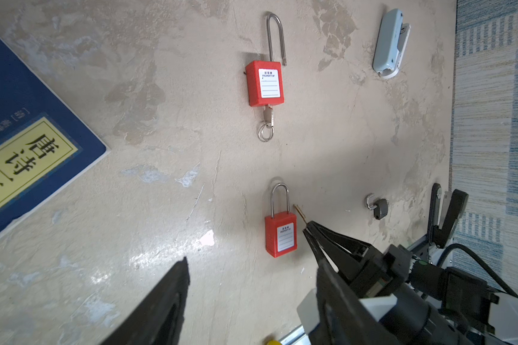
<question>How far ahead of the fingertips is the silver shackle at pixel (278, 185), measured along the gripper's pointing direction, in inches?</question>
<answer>6.6 inches</answer>
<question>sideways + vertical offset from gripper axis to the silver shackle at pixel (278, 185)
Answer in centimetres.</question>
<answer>right by 3.8 centimetres / down by 6.6 centimetres</answer>
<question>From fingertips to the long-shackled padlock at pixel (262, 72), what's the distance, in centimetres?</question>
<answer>19.7 centimetres</answer>
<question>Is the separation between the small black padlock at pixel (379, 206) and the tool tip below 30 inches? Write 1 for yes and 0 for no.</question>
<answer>1</answer>
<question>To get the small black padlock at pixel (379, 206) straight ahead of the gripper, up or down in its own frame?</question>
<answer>down</answer>
